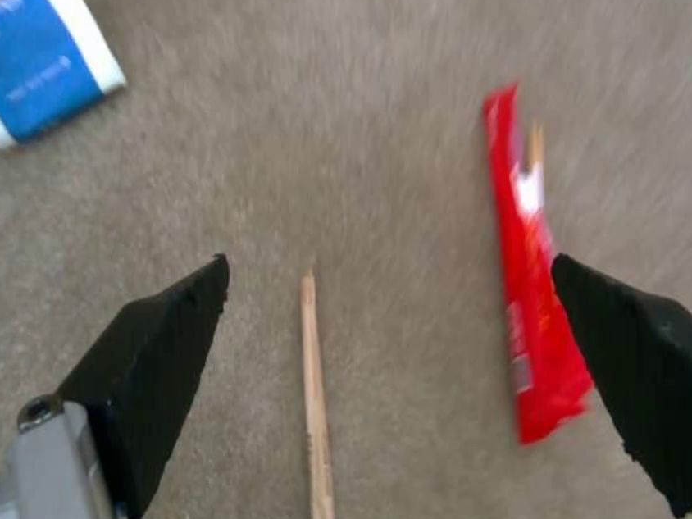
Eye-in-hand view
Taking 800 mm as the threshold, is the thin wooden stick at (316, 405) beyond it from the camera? No
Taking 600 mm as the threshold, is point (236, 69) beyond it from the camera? No
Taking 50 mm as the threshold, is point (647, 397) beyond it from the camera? Yes
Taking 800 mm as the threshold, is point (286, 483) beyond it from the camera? No
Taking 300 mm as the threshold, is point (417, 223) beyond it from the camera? Yes
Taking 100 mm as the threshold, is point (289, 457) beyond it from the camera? Yes
